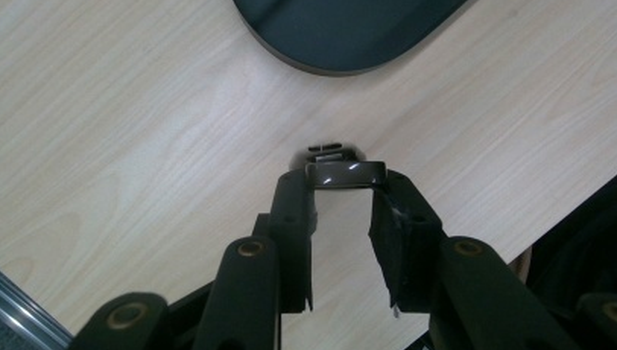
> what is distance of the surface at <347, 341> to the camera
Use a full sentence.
In camera coordinates, the surface at <347, 341> has a depth of 26.5 cm.
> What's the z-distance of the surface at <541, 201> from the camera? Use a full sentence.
Measured from the camera, the surface at <541, 201> is 25.4 cm away.
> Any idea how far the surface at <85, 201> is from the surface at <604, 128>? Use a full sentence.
Measured point to point, the surface at <85, 201> and the surface at <604, 128> are 39.2 cm apart.
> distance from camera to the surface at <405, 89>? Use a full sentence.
From the viewpoint of this photo, the surface at <405, 89> is 23.8 cm away.
